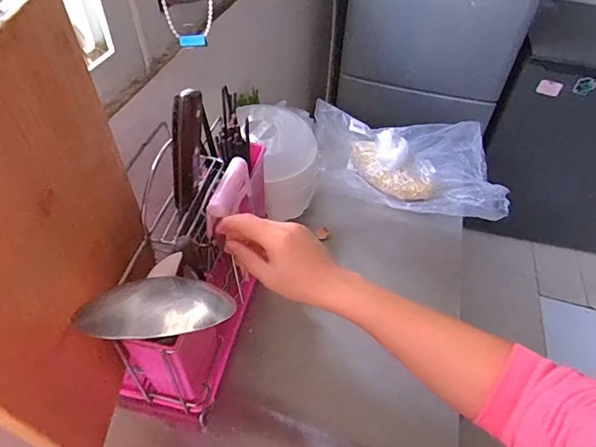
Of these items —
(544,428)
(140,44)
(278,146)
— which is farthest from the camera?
(278,146)

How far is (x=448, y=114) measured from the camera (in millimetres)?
1611

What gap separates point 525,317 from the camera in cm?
168.7

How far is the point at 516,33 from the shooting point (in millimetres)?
1168

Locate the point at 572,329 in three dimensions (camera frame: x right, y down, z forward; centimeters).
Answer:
(110.4, 42.5, 165.8)

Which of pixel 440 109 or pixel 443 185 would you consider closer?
pixel 443 185

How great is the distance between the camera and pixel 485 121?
1.502 metres

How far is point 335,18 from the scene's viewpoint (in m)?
1.300

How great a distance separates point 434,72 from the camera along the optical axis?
152.0 cm

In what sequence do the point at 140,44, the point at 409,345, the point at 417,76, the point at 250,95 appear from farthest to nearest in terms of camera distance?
the point at 417,76 > the point at 250,95 > the point at 140,44 > the point at 409,345

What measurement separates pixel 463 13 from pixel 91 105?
49.31 inches

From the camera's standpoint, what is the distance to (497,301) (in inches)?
67.02

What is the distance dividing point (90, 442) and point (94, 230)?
0.657ft

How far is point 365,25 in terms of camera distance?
1.560 m

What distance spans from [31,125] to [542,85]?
58.96 inches

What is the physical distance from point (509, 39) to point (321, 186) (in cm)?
83.3

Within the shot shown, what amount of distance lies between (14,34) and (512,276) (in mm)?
1799

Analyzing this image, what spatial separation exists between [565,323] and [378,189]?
131.4 centimetres

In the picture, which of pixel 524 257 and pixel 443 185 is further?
pixel 524 257

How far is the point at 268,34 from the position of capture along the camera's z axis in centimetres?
136.4

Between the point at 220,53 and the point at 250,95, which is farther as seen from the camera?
the point at 220,53

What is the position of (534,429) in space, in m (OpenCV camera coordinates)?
(0.181, 0.157, 0.320)

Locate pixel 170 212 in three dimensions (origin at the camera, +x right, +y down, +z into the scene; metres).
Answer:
(-0.138, -0.013, 0.476)
